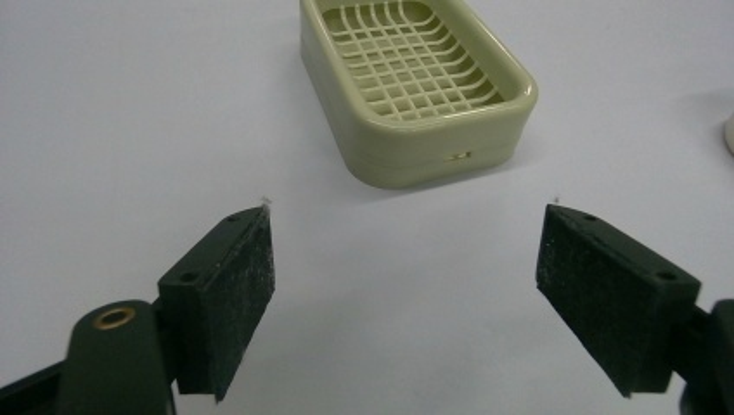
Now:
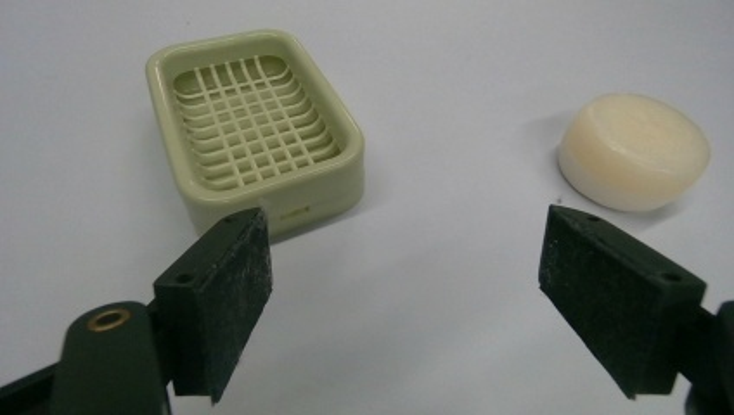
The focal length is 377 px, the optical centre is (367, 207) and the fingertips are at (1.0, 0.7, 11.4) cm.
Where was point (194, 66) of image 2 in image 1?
[340, 4]
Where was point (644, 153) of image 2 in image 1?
out of view
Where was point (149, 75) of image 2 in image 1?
[305, 5]
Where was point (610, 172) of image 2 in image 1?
out of view
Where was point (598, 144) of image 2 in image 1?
out of view
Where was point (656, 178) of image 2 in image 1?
out of view
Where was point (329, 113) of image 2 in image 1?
[489, 58]
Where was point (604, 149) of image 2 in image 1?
out of view
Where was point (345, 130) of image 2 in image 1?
[514, 75]
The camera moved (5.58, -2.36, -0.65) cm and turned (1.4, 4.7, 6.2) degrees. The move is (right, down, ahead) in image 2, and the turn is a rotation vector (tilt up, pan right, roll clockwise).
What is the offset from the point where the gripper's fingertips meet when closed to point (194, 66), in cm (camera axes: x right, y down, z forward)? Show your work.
In image 1: (340, 4)
Lens distortion: small
Without the rotation = (340, 4) rotated by (-1.4, -4.7, -6.2) degrees = (288, 19)
Parallax in x = 288 − 194 = 94 px
Pixels from centre = 288 − 367 = -79 px
Depth = (focal length × move right − pixels from centre × move ahead) ÷ parallax = (377 × 5.58 − (-79) × (-0.65)) ÷ 94 = (2103.66 − 51.35) ÷ 94 = 2052.31 ÷ 94 = 21.8 cm
Right of the camera ≈ -10.1 cm
Down from the camera ≈ -8.3 cm
From the fingertips = (right, down, depth) − fingertips = (-10.1, -8.3, 21.8) − (1.0, 0.7, 11.4) = (-11.1, -9.0, 10.4) cm
Between the fingers? no
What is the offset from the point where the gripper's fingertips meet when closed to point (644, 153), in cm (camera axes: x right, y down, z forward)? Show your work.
In image 1: out of view, so can't triangulate
Depth ≈ 18.4 cm
Right of the camera ≈ 13.7 cm
Down from the camera ≈ -2.7 cm
From the fingertips = (right, down, depth) − fingertips = (13.7, -2.7, 18.4) − (1.0, 0.7, 11.4) = (12.7, -3.4, 7.0) cm
Between the fingers? no
